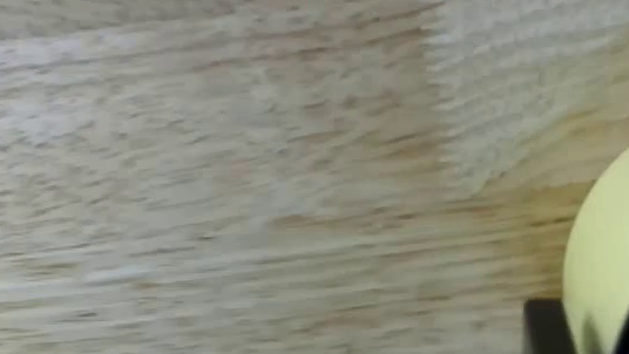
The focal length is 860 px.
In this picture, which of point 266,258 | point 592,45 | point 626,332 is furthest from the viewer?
point 266,258

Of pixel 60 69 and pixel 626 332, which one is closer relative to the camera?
pixel 626 332

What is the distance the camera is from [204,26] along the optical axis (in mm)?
214

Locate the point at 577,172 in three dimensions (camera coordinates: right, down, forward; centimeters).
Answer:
(6.5, -0.1, 20.8)

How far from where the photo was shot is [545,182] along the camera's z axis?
209mm

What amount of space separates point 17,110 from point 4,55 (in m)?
0.013

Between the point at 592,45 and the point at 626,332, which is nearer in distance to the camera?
the point at 626,332

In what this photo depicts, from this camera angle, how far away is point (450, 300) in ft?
0.715

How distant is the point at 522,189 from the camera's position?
0.210 meters

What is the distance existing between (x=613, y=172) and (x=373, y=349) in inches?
3.03

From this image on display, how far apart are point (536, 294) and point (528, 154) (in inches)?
1.45

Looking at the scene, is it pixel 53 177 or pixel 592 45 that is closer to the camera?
pixel 592 45

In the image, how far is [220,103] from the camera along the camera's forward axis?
0.216 meters

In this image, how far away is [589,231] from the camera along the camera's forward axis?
18.2cm

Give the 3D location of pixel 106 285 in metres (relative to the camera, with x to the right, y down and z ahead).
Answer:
(-0.052, 0.028, 0.229)

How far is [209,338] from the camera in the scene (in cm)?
22.8

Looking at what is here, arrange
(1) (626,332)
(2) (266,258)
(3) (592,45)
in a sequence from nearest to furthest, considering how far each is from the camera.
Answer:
(1) (626,332), (3) (592,45), (2) (266,258)

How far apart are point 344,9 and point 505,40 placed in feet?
0.126

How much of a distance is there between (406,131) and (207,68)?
4.9 centimetres

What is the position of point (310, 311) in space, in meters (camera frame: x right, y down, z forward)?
(-0.001, 0.035, 0.223)

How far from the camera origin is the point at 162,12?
21.4 centimetres

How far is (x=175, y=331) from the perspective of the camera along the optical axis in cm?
22.9

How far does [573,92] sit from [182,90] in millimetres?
94
